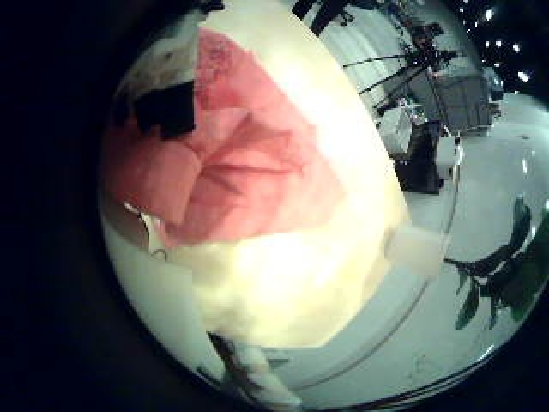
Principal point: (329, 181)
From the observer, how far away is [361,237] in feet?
1.139

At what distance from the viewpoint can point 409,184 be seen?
1.245m

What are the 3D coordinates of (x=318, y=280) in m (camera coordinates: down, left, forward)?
(0.250, 0.028, 0.274)

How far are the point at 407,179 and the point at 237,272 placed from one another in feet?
4.861

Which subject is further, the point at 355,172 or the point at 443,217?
the point at 443,217

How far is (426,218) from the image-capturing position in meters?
0.951

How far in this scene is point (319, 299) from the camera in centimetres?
28.1

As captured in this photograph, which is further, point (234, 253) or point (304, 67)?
point (304, 67)

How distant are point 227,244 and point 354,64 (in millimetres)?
1849

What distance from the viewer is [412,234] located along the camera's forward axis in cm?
39.6

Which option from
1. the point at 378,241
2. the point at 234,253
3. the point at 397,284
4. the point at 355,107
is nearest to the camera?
the point at 234,253

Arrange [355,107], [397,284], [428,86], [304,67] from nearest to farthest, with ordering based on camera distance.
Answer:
[304,67] → [355,107] → [397,284] → [428,86]

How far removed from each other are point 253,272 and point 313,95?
374 mm

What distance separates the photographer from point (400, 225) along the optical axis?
1.563ft

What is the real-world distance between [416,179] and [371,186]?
1125 mm

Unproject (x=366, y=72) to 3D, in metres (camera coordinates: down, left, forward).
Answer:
(-1.492, -0.508, 1.395)

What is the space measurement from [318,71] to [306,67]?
0.030 metres

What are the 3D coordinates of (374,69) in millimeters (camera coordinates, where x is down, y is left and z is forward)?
(-1719, -699, 1507)

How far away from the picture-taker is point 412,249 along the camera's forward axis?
14.01 inches

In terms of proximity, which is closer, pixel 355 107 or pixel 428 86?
pixel 355 107

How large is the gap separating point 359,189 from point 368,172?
0.183 ft

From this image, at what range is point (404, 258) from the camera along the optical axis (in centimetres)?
36.8

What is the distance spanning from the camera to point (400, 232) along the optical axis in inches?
16.94
